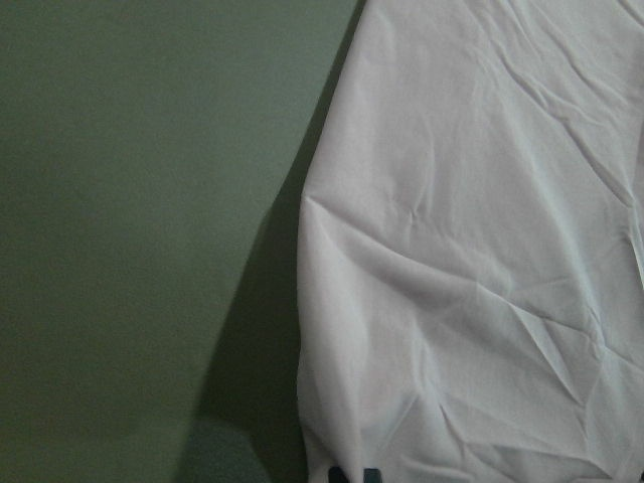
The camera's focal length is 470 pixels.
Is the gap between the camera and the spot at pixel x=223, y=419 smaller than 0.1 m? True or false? False.
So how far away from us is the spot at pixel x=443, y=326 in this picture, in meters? 0.216 m.
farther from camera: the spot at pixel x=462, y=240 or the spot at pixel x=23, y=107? The spot at pixel x=462, y=240.
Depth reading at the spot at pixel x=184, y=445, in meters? 0.168 m.
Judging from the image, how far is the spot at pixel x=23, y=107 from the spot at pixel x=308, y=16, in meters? 0.119 m.
